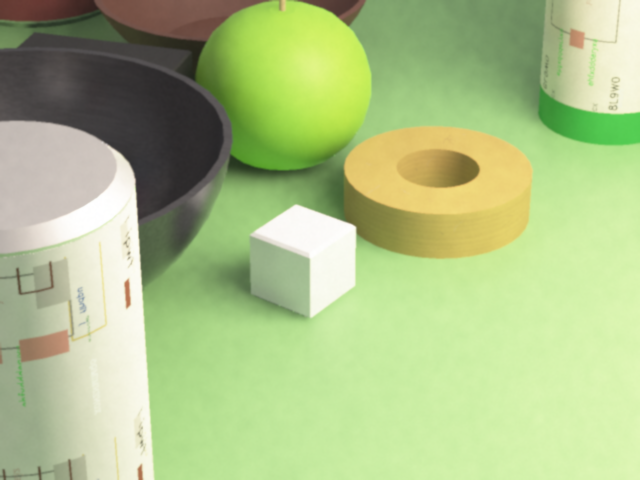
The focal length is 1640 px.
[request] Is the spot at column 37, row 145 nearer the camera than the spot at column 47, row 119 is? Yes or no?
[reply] yes
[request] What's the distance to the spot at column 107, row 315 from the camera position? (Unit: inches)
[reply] 16.0 inches
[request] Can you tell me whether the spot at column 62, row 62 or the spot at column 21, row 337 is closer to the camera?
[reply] the spot at column 21, row 337
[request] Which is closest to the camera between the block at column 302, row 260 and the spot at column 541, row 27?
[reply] the block at column 302, row 260
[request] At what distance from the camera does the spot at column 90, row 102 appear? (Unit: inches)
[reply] 25.0 inches
